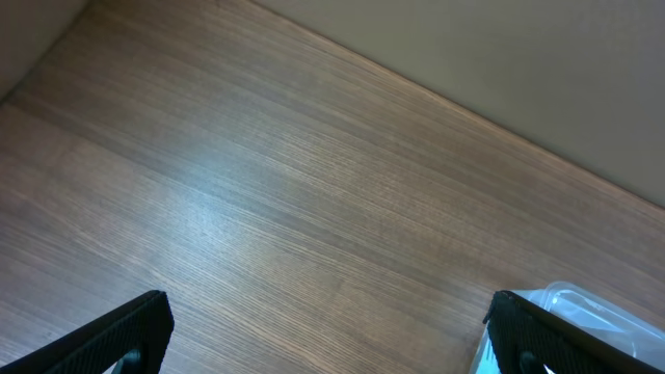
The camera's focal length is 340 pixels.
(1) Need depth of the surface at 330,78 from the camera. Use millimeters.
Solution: 462 mm
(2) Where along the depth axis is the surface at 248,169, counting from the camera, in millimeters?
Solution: 421 mm
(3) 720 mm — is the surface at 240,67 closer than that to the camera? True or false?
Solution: true
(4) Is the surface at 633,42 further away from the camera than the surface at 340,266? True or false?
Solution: false
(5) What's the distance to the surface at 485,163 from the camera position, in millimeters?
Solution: 450 mm
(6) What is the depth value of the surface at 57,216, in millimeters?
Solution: 387 mm
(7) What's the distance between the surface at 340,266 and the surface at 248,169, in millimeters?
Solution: 163 mm
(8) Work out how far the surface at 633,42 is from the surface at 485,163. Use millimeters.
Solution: 196 mm
